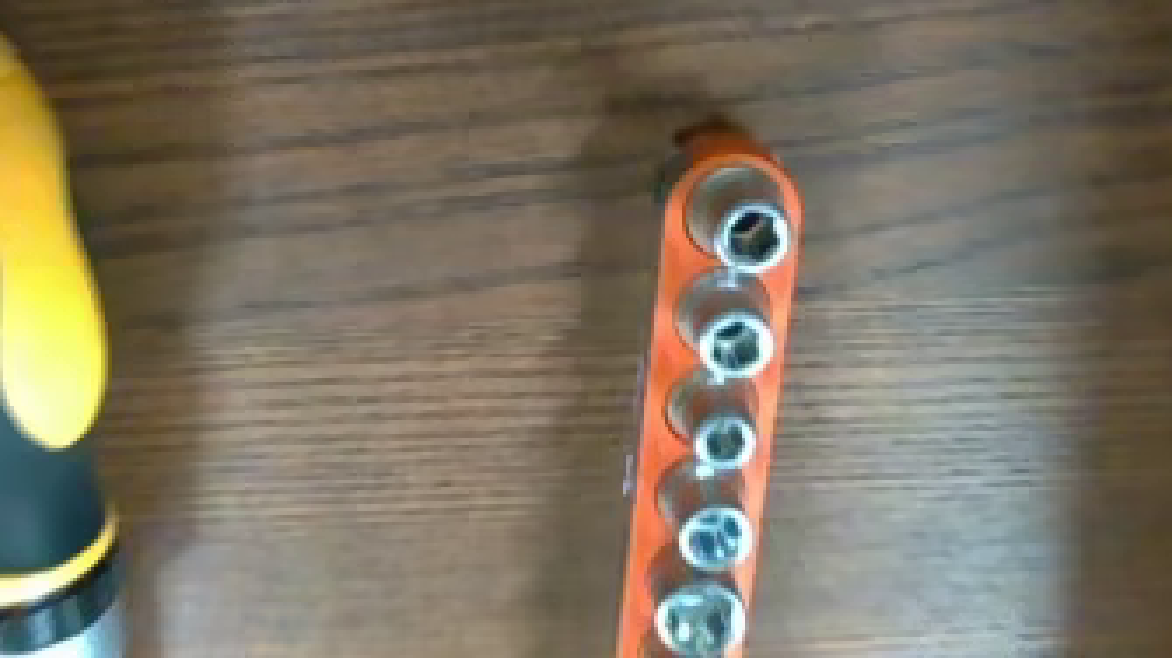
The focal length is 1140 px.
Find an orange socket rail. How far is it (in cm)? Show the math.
Location: (708, 404)
Edges: (628, 538), (757, 554)
Apparent size = sqrt((757 - 628)^2 + (554 - 538)^2) = 130 px
Actual size: about 1.7 cm
Depth = focal length * actual size / apparent size = 1140 * 1.7 / 130 = 14.9 cm
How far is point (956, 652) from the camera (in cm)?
17.2
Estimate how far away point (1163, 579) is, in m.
0.17
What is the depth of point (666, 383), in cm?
14.0
